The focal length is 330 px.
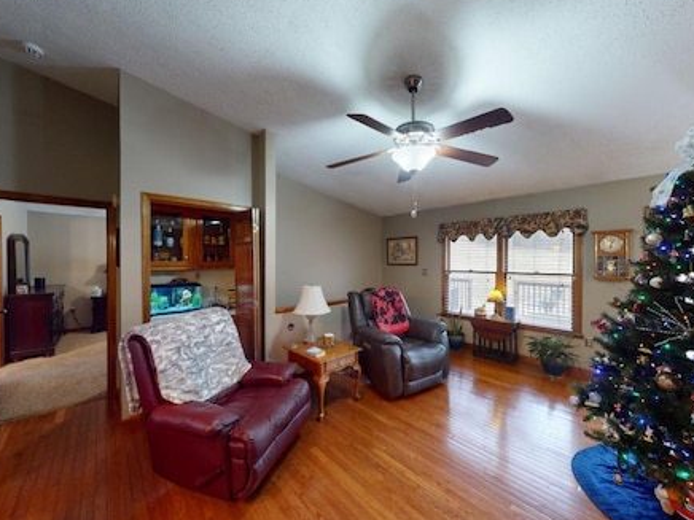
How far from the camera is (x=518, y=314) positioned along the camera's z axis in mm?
4186

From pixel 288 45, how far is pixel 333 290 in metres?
3.42

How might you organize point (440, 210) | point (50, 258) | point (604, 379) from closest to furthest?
point (604, 379), point (440, 210), point (50, 258)

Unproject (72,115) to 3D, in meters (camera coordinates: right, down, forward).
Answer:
(-2.45, -1.30, 3.04)

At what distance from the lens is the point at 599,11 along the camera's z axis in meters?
1.54

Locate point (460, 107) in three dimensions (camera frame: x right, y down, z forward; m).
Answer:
(0.86, -1.14, 2.40)

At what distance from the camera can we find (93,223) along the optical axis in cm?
620

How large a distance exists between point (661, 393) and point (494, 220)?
120 inches

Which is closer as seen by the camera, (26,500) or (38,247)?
(26,500)

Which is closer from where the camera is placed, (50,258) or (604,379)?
(604,379)

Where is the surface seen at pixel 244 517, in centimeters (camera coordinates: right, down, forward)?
(-53, 137, 174)

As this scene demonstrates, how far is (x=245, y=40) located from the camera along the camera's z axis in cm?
211

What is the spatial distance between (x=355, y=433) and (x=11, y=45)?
3877 millimetres

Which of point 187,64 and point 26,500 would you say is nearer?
point 26,500

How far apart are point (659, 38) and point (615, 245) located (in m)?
2.37

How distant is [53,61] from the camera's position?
263 cm

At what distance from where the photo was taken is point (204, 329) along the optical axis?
8.01 feet

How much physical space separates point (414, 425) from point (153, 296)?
123 inches

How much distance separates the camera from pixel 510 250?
4262 millimetres

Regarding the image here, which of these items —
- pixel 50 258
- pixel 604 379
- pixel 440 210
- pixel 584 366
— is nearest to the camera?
pixel 604 379

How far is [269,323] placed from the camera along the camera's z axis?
132 inches

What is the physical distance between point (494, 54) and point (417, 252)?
3558 millimetres

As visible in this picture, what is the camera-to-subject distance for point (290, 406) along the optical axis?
2.19 meters
